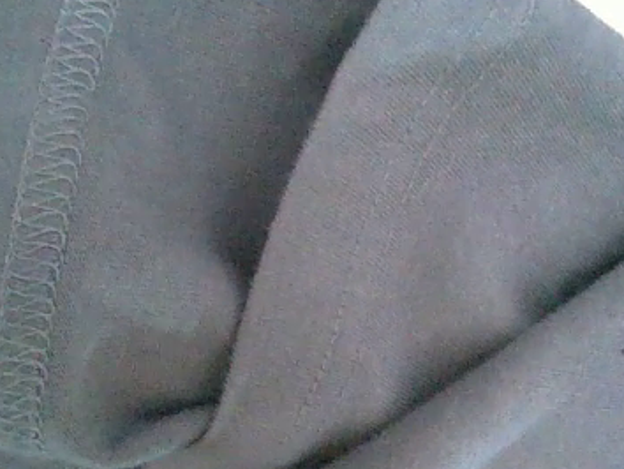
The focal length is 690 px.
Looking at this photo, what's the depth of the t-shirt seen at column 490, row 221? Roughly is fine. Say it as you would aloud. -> One hundred twenty-nine millimetres.
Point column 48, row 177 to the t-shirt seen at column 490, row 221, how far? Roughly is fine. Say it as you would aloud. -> Seventy-seven millimetres.
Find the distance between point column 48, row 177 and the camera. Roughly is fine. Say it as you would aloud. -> One hundred millimetres.
